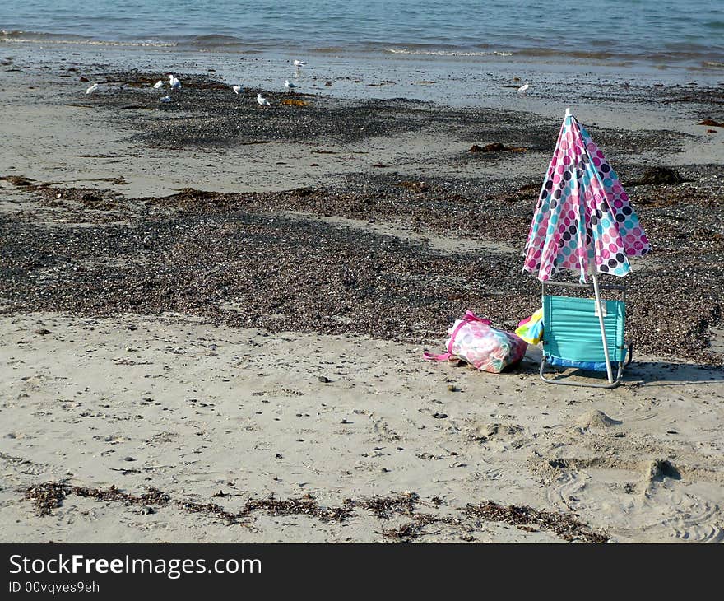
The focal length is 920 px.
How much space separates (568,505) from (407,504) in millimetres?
897

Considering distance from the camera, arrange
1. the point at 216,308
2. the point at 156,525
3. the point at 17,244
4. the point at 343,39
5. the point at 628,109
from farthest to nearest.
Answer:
1. the point at 343,39
2. the point at 628,109
3. the point at 17,244
4. the point at 216,308
5. the point at 156,525

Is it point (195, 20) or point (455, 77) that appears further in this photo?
point (195, 20)

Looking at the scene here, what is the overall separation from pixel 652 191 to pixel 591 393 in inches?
280

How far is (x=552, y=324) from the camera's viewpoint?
23.3ft

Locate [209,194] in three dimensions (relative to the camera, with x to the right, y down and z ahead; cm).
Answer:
(-207, -144, 1252)

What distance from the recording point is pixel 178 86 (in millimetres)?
22047

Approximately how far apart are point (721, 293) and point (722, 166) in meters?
6.96

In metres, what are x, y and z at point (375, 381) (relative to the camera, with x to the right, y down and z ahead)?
(0.10, 0.60, 6.80)

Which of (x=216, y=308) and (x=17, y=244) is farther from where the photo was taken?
(x=17, y=244)

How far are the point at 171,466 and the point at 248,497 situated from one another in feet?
1.97

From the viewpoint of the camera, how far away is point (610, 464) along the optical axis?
5617 mm

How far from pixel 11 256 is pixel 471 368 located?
5.26 m

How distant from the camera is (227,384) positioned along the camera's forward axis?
6.63 m

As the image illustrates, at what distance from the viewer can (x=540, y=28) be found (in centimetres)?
4044

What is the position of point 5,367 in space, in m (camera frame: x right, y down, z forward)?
(-2.63, 0.49, 6.79)

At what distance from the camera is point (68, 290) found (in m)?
8.66

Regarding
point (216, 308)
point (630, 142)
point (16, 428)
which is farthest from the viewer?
point (630, 142)

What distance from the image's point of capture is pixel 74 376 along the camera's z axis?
21.9 feet

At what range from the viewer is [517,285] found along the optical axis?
9180 mm

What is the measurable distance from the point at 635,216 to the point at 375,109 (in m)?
13.9

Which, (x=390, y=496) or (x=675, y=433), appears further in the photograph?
(x=675, y=433)

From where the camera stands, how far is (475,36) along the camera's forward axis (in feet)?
124
